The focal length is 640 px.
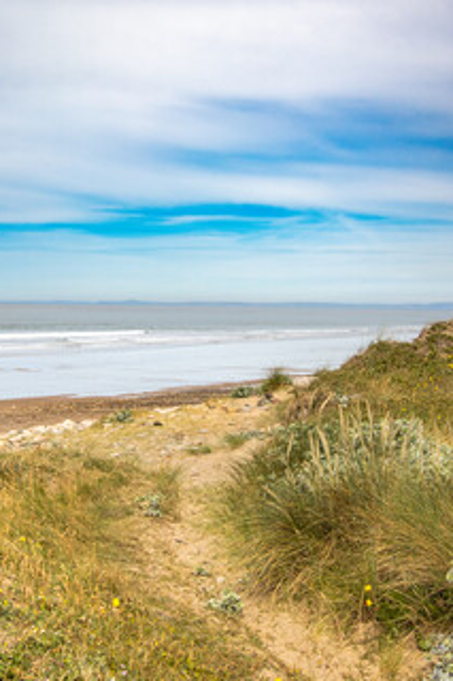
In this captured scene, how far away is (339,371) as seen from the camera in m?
13.4

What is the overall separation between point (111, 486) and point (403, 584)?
4712mm

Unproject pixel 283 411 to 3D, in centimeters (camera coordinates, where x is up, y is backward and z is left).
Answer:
(-137, -1211, -108)

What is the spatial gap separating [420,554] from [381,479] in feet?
3.37

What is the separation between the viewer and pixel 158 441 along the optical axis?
12.2 metres

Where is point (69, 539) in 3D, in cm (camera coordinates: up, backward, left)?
(-192, -621, 151)

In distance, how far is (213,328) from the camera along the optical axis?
6022 cm

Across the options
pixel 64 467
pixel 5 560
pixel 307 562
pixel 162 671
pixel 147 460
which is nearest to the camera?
pixel 162 671

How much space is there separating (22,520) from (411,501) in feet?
11.9

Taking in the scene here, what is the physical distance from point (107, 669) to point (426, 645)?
254 centimetres

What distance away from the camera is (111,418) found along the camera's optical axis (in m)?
14.1

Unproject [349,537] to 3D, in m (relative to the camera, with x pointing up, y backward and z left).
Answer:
(-1.86, -6.07, -1.16)

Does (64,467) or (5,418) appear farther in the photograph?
(5,418)

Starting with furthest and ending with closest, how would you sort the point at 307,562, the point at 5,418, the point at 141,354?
the point at 141,354
the point at 5,418
the point at 307,562

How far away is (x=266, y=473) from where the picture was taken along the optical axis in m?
8.27

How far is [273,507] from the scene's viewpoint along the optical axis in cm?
693

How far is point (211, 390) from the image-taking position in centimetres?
2062

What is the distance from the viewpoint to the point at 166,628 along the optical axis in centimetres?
485

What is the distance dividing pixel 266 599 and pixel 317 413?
421cm

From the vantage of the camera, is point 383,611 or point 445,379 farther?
point 445,379

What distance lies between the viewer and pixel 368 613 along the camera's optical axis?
549 centimetres

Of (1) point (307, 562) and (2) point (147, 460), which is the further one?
(2) point (147, 460)

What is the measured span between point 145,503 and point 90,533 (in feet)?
5.39
